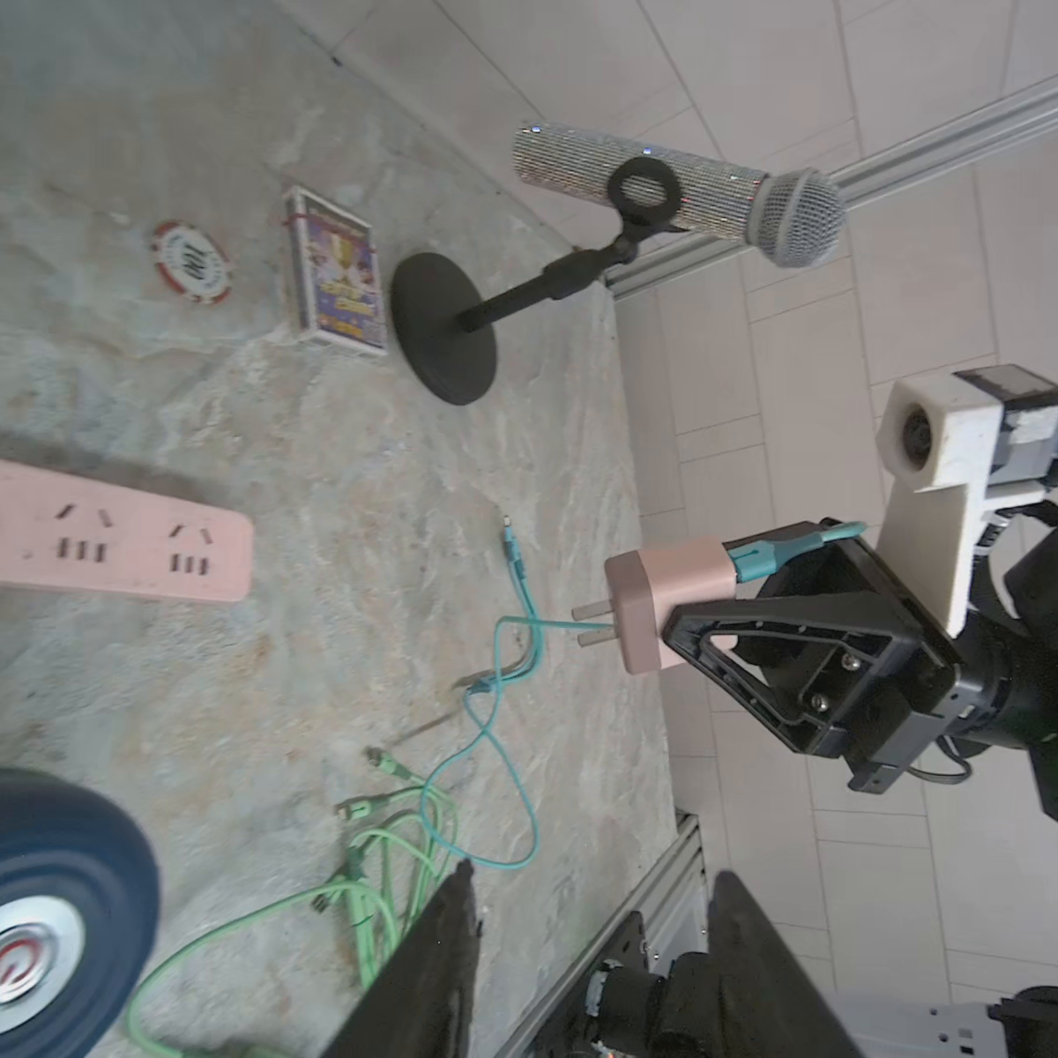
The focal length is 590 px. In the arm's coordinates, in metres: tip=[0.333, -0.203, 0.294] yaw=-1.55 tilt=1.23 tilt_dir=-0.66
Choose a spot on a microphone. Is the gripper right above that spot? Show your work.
Microphone: pixel (781, 214)
Spot straight below the gripper: (106, 846)
Offset right in the image ≈ 0.185 m
Offset up in the image ≈ 0.307 m
Image right, in the arm's axes = (cos(yaw), sin(yaw)) = (cos(-1.55), sin(-1.55)) = (0.021, -1.000)
Image up, in the arm's axes = (-sin(yaw), cos(yaw)) = (1.000, 0.021)
Move = offset right × image right + offset up × image up = 0.185 × (0.021, -1.000) + 0.307 × (1.000, 0.021) = (0.311, -0.179) m
Goal = tip + move = (0.333, -0.203) + (0.311, -0.179) = (0.644, -0.382) m
Length of the move = √(0.311² + (-0.179)²) = 0.359 m
Lined up (within 0.02 m)? 0.359 ≥ 0.02, so no
